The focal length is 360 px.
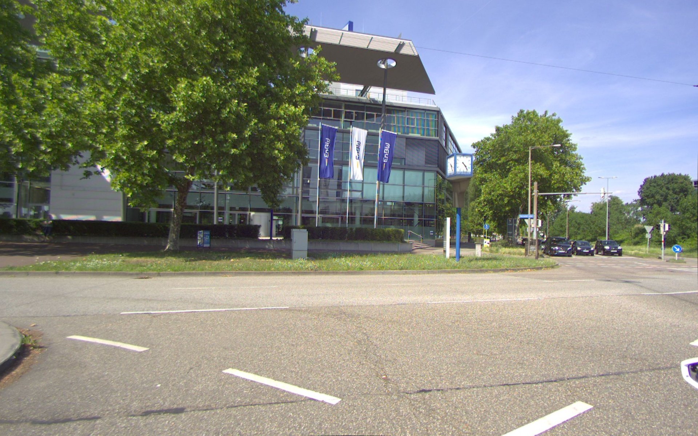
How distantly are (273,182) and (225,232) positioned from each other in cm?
904

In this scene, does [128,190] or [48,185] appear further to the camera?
[48,185]

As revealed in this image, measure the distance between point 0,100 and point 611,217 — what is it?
9266 centimetres

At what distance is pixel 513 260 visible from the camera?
58.4 ft

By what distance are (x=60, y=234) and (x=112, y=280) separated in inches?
762

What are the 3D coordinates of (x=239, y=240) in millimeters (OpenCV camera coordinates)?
(-8376, 1455, 26811)

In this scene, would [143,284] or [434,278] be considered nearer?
[143,284]

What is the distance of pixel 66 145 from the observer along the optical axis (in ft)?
46.6

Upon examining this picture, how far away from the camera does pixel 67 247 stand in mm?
18846

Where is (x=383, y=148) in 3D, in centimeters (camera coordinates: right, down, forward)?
(291, -631, 3239)

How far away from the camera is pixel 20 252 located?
15773 millimetres

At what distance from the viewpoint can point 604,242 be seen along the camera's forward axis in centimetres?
3875

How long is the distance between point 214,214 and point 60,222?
1140cm

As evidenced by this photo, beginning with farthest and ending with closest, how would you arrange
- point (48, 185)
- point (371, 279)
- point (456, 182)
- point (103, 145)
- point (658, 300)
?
point (48, 185) → point (456, 182) → point (103, 145) → point (371, 279) → point (658, 300)

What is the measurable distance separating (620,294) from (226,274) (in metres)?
10.8

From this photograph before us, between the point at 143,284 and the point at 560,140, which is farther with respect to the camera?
the point at 560,140

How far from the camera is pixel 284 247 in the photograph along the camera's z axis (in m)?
22.9

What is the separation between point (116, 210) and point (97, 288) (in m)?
31.8

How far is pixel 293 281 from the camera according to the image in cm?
1044

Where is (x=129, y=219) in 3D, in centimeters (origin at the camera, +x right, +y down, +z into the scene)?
(-1589, -8, 2562)

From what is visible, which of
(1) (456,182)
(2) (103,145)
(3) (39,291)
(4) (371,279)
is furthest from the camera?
(1) (456,182)

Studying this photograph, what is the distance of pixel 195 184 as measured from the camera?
44285mm

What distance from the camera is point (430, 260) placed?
1579cm
